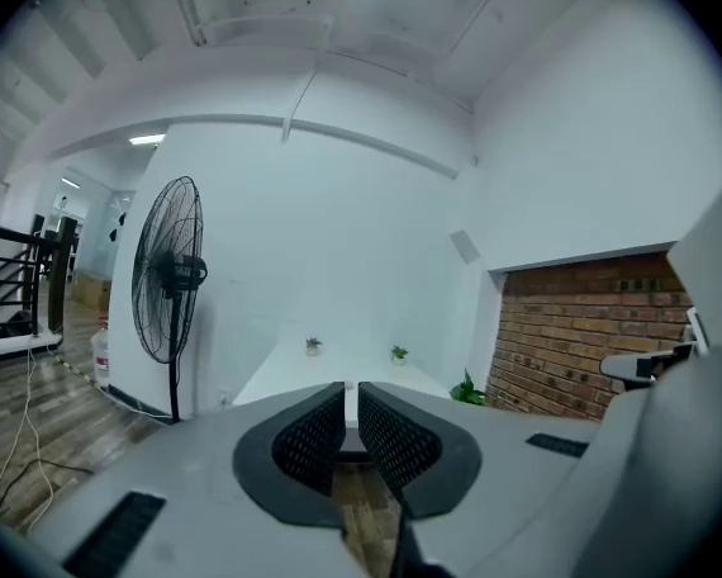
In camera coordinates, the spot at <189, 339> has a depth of 81.6 cm.
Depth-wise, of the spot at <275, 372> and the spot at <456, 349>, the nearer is the spot at <275, 372>.
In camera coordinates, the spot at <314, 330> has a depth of 99.0 cm.
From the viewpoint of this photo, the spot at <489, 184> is 113.3 cm away.
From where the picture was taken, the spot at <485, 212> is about 111.3 cm away.
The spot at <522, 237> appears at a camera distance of 87.4 cm.
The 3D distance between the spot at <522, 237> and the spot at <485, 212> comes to 33.5 cm.
